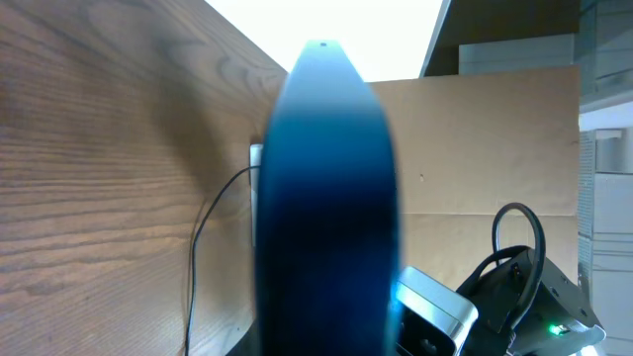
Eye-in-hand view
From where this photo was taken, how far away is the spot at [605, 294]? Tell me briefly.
Estimated at 243.3 cm.

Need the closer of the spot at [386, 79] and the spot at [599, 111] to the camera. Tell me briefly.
The spot at [386, 79], it seems.

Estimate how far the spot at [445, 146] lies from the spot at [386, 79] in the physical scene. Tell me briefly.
Close to 26.6 cm.

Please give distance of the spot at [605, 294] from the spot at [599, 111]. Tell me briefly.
Roughly 145.3 cm in a straight line.

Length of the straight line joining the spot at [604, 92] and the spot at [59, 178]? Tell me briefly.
Just about 281.9 cm.

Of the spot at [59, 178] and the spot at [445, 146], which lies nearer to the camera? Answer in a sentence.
It looks like the spot at [59, 178] is nearer.

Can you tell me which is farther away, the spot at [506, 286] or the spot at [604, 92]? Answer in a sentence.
The spot at [604, 92] is further.

